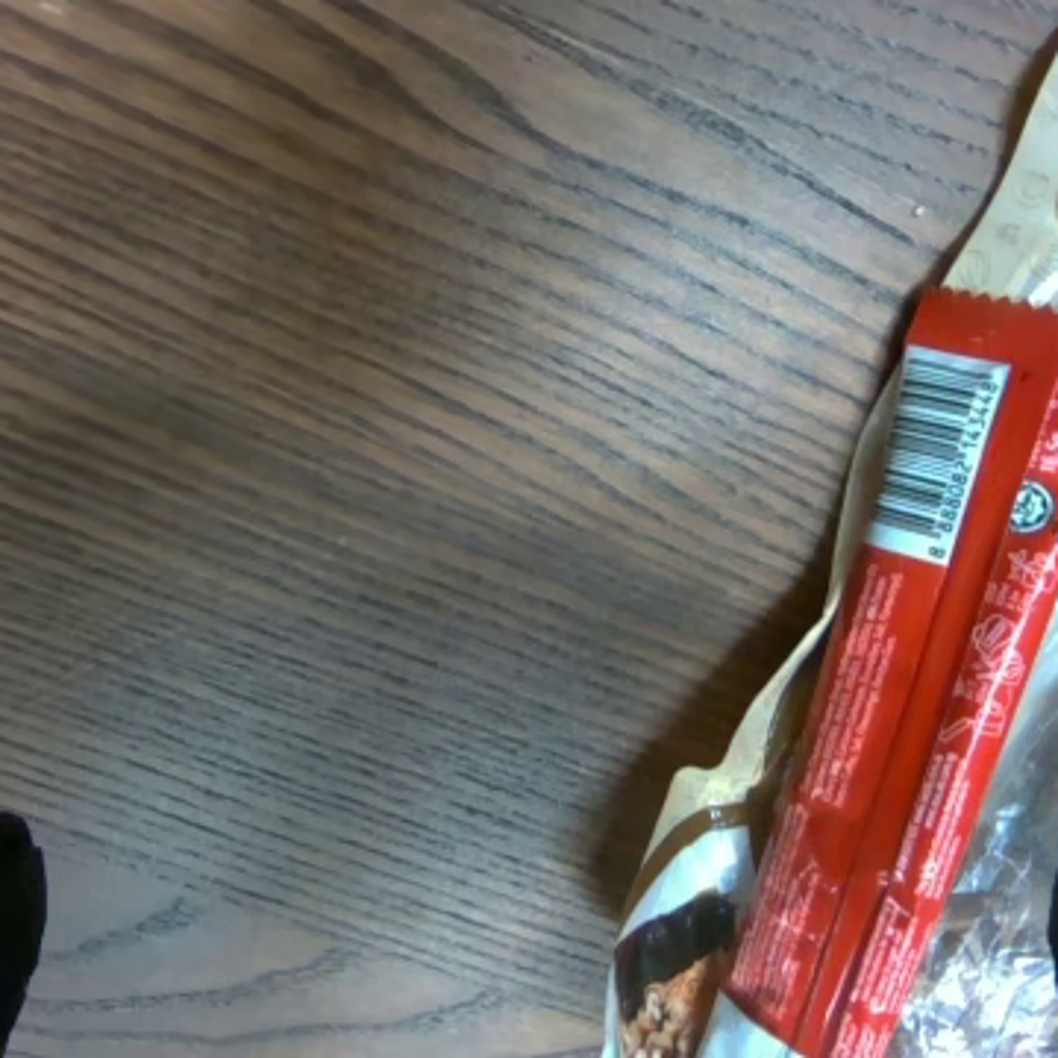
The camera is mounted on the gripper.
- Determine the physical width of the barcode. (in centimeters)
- 1.3 cm.
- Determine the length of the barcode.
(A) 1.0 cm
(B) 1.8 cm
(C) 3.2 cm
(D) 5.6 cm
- C
